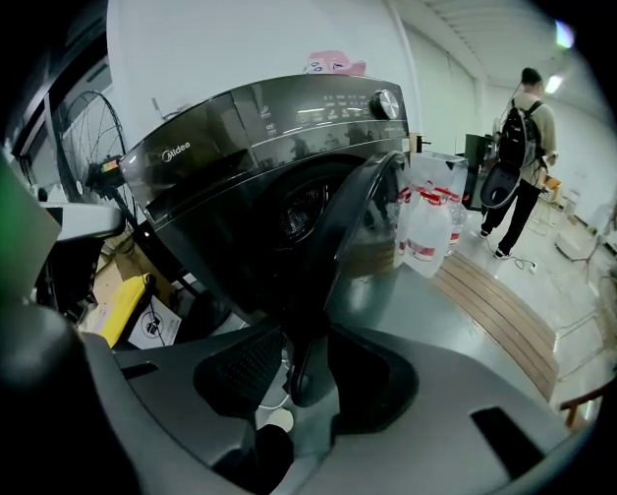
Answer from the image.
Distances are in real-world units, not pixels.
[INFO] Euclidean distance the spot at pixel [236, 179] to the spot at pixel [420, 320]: 97.5 centimetres
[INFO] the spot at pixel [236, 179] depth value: 19.6 centimetres
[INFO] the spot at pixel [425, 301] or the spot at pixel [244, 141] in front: the spot at pixel [244, 141]
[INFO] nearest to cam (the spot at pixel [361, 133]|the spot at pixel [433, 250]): the spot at pixel [361, 133]
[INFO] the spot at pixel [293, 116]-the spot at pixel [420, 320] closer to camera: the spot at pixel [293, 116]
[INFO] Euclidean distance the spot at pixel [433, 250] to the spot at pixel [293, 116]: 91.8 centimetres
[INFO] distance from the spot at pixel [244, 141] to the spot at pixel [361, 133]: 20.8 centimetres
